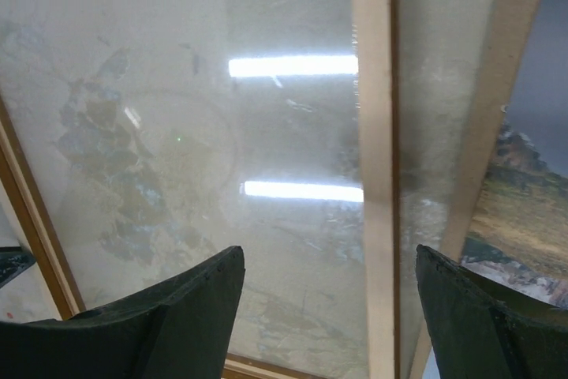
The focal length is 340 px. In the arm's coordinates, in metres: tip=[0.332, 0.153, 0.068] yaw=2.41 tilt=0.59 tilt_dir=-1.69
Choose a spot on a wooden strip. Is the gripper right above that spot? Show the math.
Wooden strip: pixel (9, 161)
Spot straight below the gripper: (361, 212)
Gap right in the image ≈ -0.305 m
Gap up in the image ≈ 0.004 m
Image right, in the arm's axes = (cos(yaw), sin(yaw)) = (cos(2.41), sin(2.41)) = (-0.744, 0.668)
Image up, in the arm's axes = (-sin(yaw), cos(yaw)) = (-0.668, -0.744)
Move = gap right × image right + gap up × image up = -0.305 × (-0.744, 0.668) + 0.004 × (-0.668, -0.744) = (0.224, -0.207) m
New position = tip + move = (0.332, 0.153) + (0.224, -0.207) = (0.556, -0.054) m
Distance to move = √(0.224² + (-0.207)²) = 0.305 m
Lined up (within 0.02 m)? 0.305 ≥ 0.02, so no
